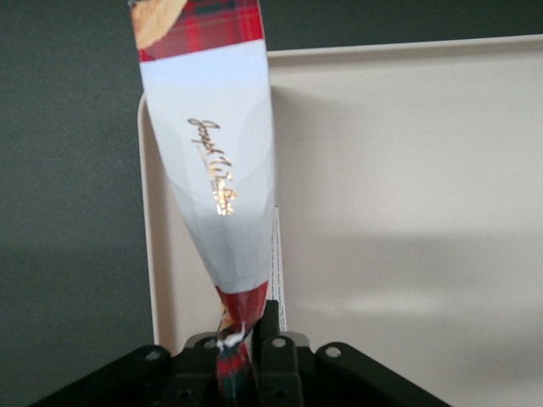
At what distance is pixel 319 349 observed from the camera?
0.111 m

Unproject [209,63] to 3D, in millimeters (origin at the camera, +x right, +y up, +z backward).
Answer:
(-18, 40, -91)

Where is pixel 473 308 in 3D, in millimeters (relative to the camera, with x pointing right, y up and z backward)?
(118, -59, -193)

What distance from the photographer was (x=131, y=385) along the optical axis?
0.097m

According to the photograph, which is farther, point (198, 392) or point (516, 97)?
point (516, 97)

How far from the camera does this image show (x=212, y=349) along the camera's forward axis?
4.42 inches

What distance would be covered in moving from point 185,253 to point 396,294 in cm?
12.6

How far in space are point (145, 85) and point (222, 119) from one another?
0.080 ft

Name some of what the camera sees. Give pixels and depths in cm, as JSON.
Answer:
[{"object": "long red-and-white cookie box", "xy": [216, 162], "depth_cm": 9.2}]

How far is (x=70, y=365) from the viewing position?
0.193 m

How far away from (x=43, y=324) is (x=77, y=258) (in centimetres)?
4.4

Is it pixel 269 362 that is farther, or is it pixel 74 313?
pixel 74 313

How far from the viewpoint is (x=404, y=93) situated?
0.623ft

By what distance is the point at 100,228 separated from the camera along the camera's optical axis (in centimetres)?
19.1

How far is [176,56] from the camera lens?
0.091 metres

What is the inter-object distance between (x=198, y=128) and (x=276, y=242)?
11.1cm

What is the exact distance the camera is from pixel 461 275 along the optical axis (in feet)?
0.633
